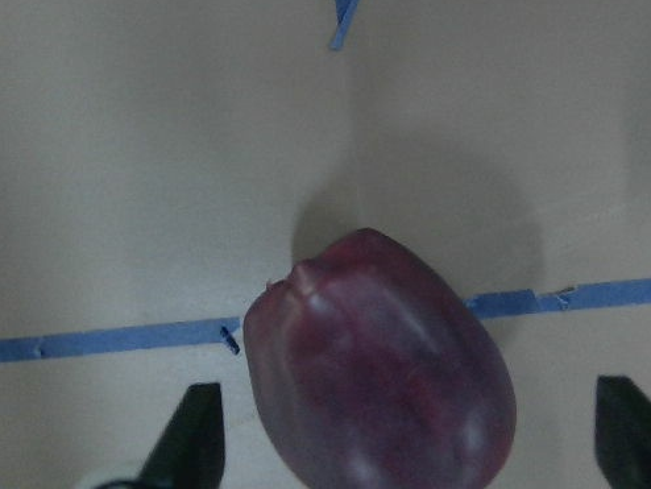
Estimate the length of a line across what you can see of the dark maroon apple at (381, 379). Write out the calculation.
True span ~ 7.6 cm
Opposite edges: (272, 442), (480, 324)
Span in pixels = sqrt((480 - 272)**2 + (442 - 324)**2) = 239 px
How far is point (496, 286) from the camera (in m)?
0.224
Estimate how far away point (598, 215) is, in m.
0.216
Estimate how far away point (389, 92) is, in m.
0.210
